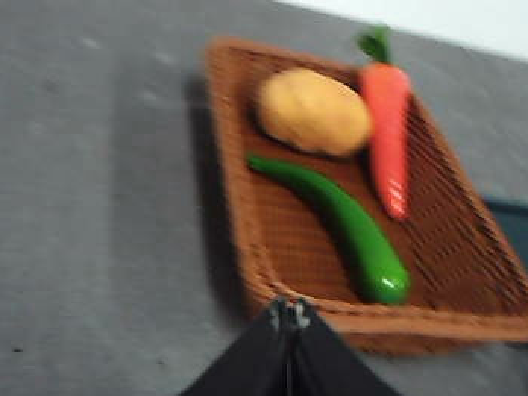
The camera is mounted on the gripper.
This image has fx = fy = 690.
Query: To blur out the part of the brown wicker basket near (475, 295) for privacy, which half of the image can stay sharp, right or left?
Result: Left
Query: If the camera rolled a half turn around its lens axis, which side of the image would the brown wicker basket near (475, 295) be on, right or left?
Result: Left
